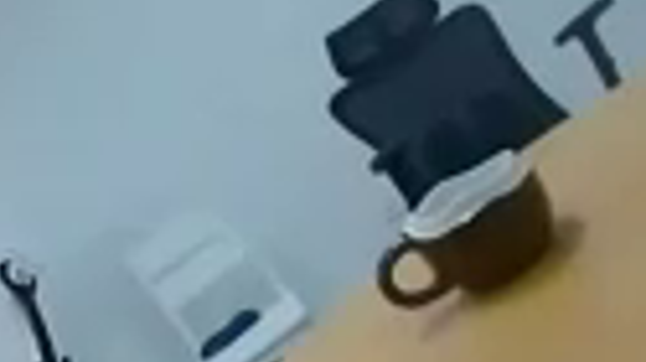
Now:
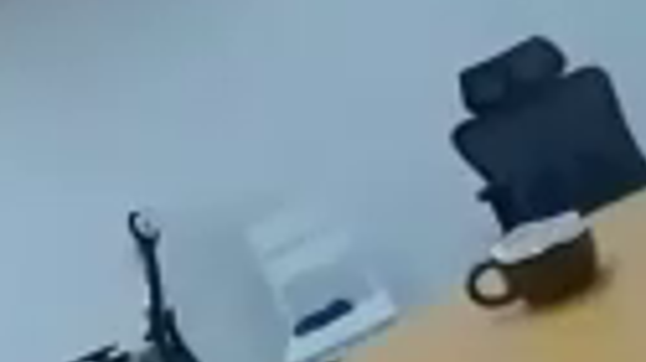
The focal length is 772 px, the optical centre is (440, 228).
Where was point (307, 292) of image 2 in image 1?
[206, 310]
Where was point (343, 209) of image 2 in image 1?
[228, 211]
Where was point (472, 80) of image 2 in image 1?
[341, 42]
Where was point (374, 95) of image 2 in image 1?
[240, 80]
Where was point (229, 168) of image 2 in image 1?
[99, 192]
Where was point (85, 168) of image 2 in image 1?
out of view
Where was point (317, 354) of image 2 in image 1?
out of view
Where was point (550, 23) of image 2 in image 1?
out of view
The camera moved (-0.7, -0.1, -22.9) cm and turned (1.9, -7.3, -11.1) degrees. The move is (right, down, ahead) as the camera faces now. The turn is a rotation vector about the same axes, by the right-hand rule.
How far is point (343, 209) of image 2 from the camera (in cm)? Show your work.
Match in image 1: (228, 211)
Lens distortion: small
With the camera's turn undone = (228, 211) rotated by (-1.9, 7.3, 11.1) degrees = (335, 207)
Shift in x = 335 - 343 = -8 px, too small to triangulate
Estimated depth: about 323.4 cm
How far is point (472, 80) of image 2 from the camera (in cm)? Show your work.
Match in image 1: (341, 42)
Lens distortion: small
With the camera's turn undone = (341, 42) rotated by (-1.9, 7.3, 11.1) degrees = (474, 64)
Shift in y = 64 - 80 = -16 px
Pixels from centre = 64 - 228 = -164 px
Depth = (focal length * move down - pixels from centre * move ahead) / shift = (772 * (-0.1) - (-164) * (-22.9)) / (-16) = (-77.2 - 3755.6) / (-16) = -3832.8 / (-16) = 239.6 cm
